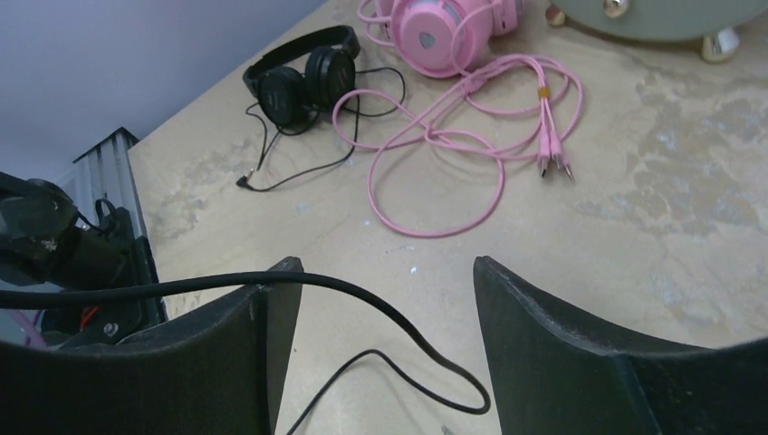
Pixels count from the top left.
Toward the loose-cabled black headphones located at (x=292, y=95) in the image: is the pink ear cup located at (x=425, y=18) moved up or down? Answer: down
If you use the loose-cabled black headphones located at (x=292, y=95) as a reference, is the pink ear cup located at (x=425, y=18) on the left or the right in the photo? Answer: right
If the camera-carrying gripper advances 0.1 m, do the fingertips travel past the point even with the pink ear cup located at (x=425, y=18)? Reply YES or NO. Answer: NO
